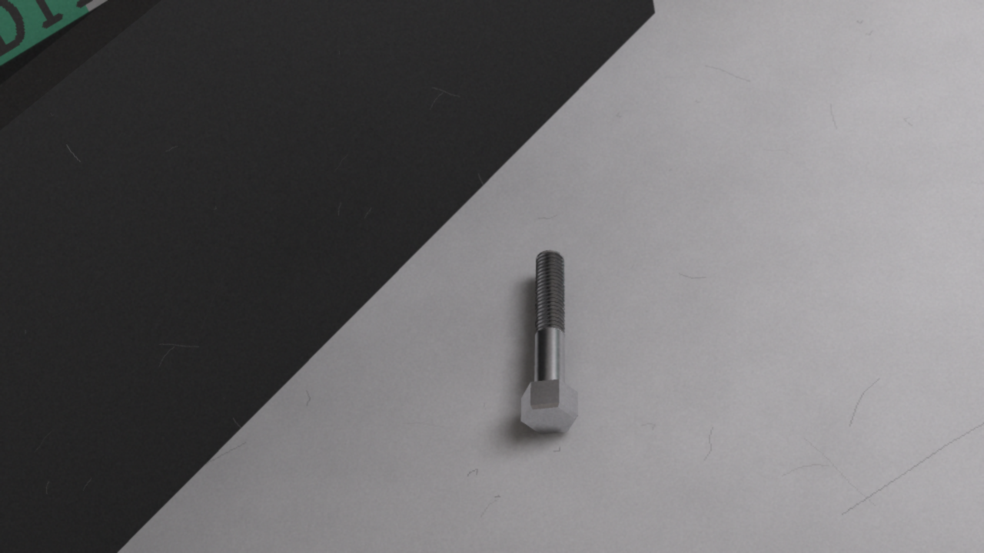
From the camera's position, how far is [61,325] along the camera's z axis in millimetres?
317

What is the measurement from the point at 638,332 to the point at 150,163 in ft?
0.43

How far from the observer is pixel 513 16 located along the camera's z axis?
39.7 centimetres

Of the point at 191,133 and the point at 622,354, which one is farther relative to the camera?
the point at 622,354

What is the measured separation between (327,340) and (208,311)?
0.05 m

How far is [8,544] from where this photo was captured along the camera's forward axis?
1.084ft

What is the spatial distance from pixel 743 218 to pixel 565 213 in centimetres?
5.1

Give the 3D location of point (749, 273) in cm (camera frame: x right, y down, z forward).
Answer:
(6.8, -0.1, 37.5)

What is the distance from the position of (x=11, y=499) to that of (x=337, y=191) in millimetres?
111

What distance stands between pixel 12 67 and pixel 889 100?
302 millimetres

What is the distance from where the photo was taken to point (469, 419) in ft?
1.19

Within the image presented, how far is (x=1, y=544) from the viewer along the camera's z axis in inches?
12.94

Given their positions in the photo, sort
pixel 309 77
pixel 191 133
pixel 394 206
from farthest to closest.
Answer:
1. pixel 394 206
2. pixel 309 77
3. pixel 191 133

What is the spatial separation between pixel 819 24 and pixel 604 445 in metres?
0.16

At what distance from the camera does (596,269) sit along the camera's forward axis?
15.24 inches

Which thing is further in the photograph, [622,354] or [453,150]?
[453,150]

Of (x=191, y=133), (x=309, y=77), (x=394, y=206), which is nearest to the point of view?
(x=191, y=133)

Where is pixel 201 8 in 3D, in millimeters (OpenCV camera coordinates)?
(-64, -59, 312)

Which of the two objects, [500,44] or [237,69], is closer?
[237,69]

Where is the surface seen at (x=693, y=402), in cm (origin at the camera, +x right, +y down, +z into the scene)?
(5.0, 3.1, 35.2)

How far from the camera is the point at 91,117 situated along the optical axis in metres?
0.30

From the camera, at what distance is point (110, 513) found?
1.155 feet

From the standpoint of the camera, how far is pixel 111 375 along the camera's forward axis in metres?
0.33
